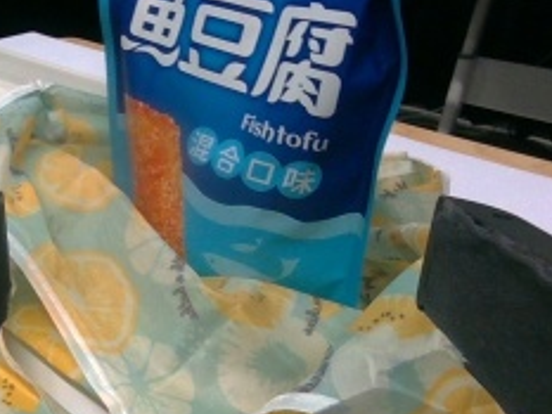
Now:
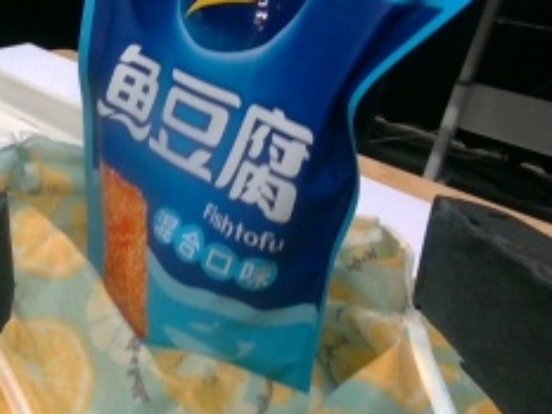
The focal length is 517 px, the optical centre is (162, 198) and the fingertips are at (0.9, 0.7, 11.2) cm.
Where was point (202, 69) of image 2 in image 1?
out of view
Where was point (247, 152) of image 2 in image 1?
[284, 53]
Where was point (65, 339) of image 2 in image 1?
[104, 268]
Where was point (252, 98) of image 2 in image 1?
[285, 0]
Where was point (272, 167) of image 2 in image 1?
[314, 60]
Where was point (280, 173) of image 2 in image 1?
[322, 65]
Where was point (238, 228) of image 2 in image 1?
[279, 131]
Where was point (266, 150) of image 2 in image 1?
[305, 45]
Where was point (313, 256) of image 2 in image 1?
[358, 158]
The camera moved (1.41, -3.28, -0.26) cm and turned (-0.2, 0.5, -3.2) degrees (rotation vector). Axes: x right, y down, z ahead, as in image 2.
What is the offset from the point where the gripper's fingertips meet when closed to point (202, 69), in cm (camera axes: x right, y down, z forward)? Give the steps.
In image 1: out of view, so can't triangulate
Depth by eye ≈ 19.8 cm
Right of the camera = (x - centre x) × depth / focal length = (202 - 162) × 19.8 / 517 = 1.5 cm
Down from the camera = (y - centre y) × depth / focal length = (69 - 198) × 19.8 / 517 = -4.9 cm
Offset = (right, down, depth) - fingertips = (1.5, -4.9, 19.8) - (0.9, 0.7, 11.2) = (0.6, -5.6, 8.6) cm
Would closing now pinch that exact spot? no
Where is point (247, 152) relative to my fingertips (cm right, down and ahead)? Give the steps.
In image 1: (284, 53)
Lens distortion: small
Without the rotation = (284, 53) rotated by (0.2, -0.5, 3.2) degrees = (287, 58)
Parallax in y = 58 - 152 = -94 px
Pixels from centre = 58 - 198 = -140 px
Depth = (focal length × move down - pixels from centre × move ahead) / parallax = (517 × (-3.28) - (-140) × (-0.26)) / (-94) = (-1695.76 - 36.4) / (-94) = -1732.16 / (-94) = 18.4 cm
Right of the camera = (x - centre x) × depth / focal length = (247 - 162) × 18.4 / 517 = 3.0 cm
Down from the camera = (y - centre y) × depth / focal length = (152 - 198) × 18.4 / 517 = -1.6 cm
Offset = (right, down, depth) - fingertips = (3.0, -1.6, 18.4) - (0.9, 0.7, 11.2) = (2.1, -2.3, 7.2) cm
Would closing now pinch that exact spot? no
